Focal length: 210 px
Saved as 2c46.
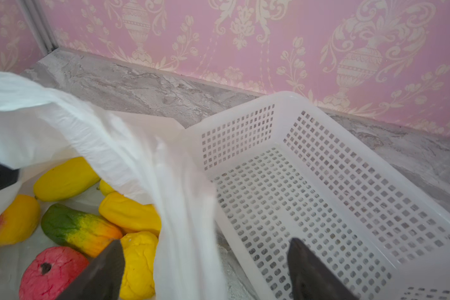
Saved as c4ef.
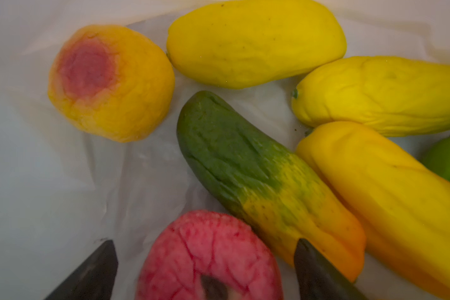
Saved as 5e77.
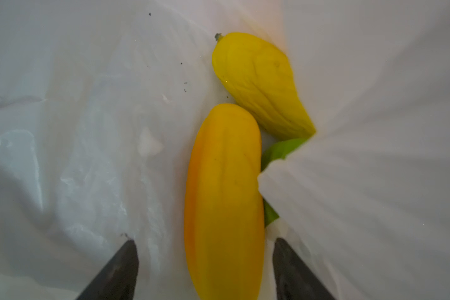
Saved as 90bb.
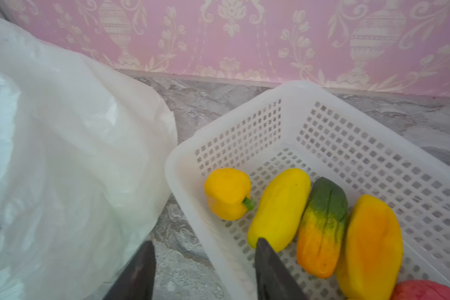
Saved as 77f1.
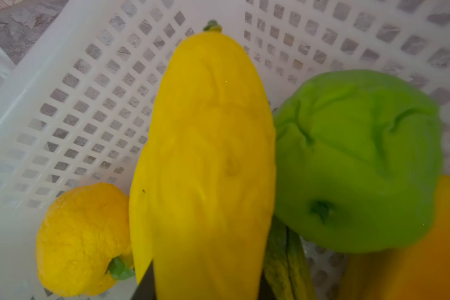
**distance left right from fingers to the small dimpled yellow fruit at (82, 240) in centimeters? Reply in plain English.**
That's 7.0 cm left.

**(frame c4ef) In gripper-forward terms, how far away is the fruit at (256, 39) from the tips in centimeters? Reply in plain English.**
7.8 cm ahead.

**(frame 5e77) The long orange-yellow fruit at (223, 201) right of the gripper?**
yes

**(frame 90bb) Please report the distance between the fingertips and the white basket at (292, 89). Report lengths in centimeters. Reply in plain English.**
I'd put it at 30.3 cm.

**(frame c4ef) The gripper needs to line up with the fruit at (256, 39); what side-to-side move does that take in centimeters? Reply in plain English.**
My estimate is 3.4 cm right.

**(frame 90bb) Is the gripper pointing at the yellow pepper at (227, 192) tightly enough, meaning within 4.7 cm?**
no

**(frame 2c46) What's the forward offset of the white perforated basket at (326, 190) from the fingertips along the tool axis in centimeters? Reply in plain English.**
The white perforated basket at (326, 190): 24.0 cm.

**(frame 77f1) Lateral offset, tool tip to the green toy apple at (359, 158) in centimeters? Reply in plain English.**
Just about 5.7 cm right.

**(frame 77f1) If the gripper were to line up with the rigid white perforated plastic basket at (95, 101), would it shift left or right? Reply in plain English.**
That's left.

